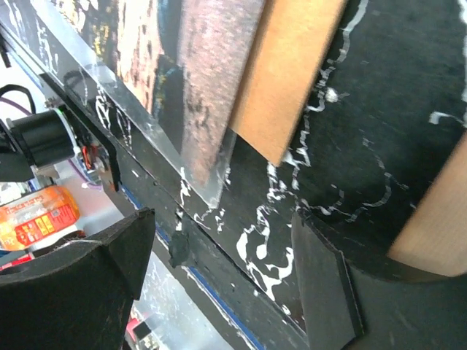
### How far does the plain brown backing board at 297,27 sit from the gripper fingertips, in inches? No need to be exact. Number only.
3

